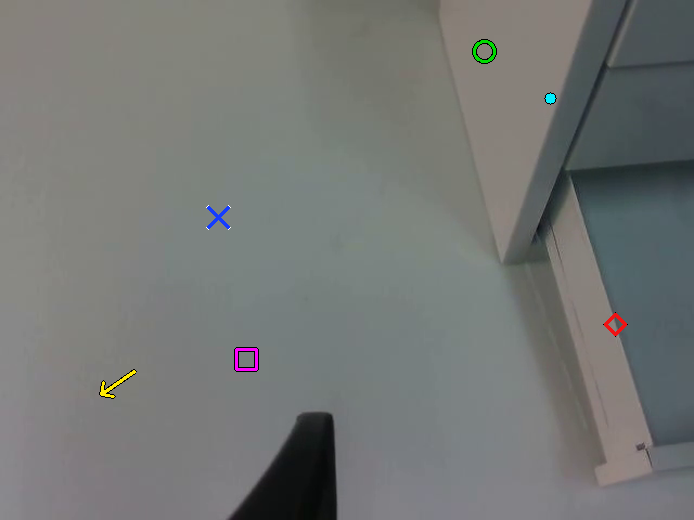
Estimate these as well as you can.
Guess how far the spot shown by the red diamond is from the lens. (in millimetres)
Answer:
Around 354 mm.
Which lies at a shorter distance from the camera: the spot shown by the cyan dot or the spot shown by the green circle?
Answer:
The spot shown by the cyan dot.
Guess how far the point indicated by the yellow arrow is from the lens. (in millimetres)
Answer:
Around 407 mm.
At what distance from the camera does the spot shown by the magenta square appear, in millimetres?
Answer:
Around 419 mm.
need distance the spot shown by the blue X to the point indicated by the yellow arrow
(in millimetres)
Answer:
Around 146 mm.
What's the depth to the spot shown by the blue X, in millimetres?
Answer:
Around 478 mm.
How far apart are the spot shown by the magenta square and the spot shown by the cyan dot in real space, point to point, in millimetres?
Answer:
Around 234 mm.
